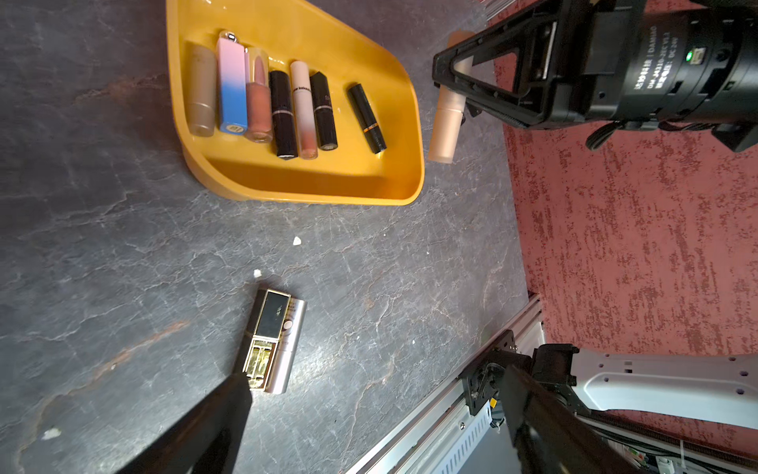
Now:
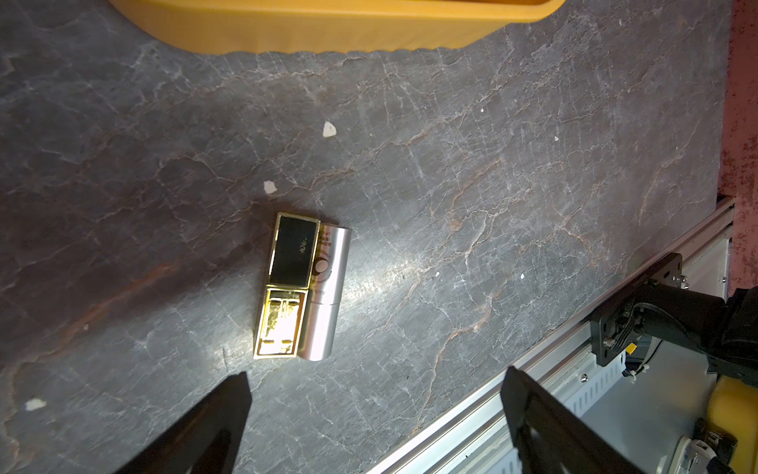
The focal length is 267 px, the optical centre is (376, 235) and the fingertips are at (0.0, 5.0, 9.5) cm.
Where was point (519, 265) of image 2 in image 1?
[411, 333]
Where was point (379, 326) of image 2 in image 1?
[317, 375]
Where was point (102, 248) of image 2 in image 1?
[143, 308]
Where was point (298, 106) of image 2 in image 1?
[281, 227]
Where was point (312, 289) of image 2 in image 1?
[280, 340]
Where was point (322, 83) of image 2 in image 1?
[296, 215]
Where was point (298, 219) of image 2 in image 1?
[276, 293]
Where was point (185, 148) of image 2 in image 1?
[211, 247]
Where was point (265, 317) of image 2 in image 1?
[249, 359]
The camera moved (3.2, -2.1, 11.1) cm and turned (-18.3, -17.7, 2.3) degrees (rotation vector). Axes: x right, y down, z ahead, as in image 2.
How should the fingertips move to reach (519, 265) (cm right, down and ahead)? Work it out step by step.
In image 1: (411, 333)
Lens distortion: small, but non-square pixels can throw off triangulation
Depth by eye: about 25.4 cm
Right of the camera: about 13.7 cm
Down from the camera: about 2.7 cm
From the fingertips = (right, down, depth) - fingertips = (13.7, 2.7, 25.4) - (0.0, 5.0, 9.5) = (13.7, -2.3, 15.9) cm
Between the fingers? no
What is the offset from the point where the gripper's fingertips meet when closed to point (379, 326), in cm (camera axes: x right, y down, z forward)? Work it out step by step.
In image 1: (317, 375)
Lens distortion: small, but non-square pixels can throw off triangulation
Depth by eye: about 19.8 cm
Right of the camera: about 0.3 cm
Down from the camera: about 6.3 cm
From the fingertips = (right, down, depth) - fingertips = (0.3, 6.3, 19.8) - (0.0, 5.0, 9.5) = (0.3, 1.3, 10.3) cm
Between the fingers? no
